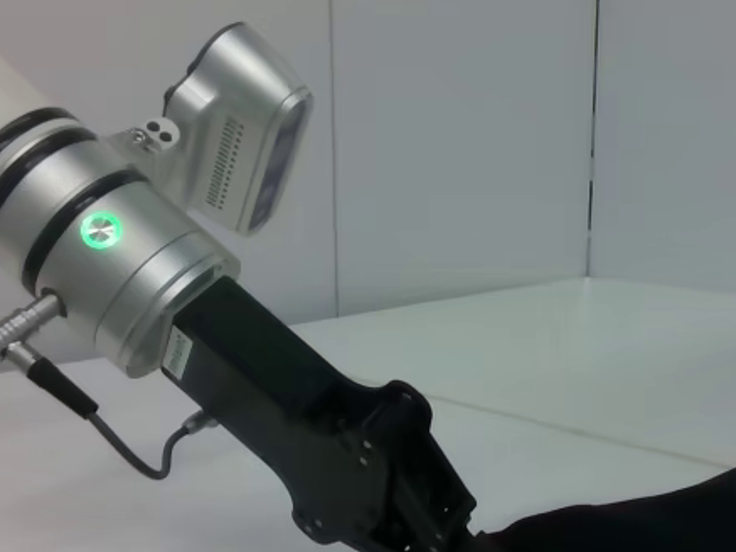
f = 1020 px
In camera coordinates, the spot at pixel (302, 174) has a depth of 105.0 cm.
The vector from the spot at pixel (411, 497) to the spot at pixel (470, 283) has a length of 85.6 cm.
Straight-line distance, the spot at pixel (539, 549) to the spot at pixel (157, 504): 20.7 cm.
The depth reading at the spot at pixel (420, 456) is 36.0 cm.
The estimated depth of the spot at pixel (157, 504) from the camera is 51.9 cm.
